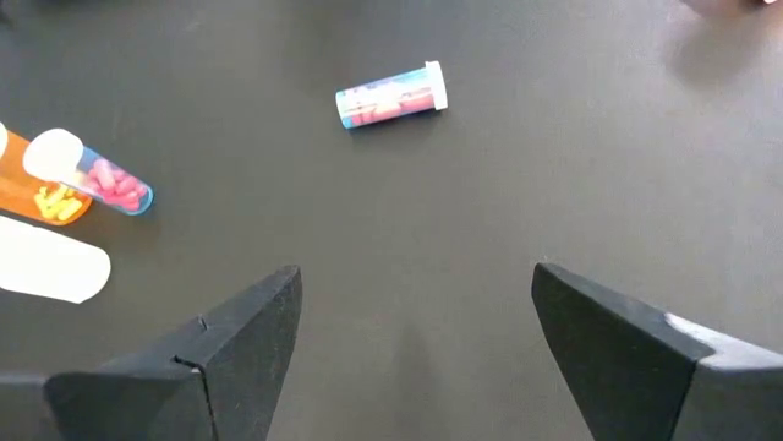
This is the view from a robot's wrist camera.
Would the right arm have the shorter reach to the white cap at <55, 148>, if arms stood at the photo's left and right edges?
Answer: no
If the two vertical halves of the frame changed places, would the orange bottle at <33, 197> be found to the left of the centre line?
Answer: no
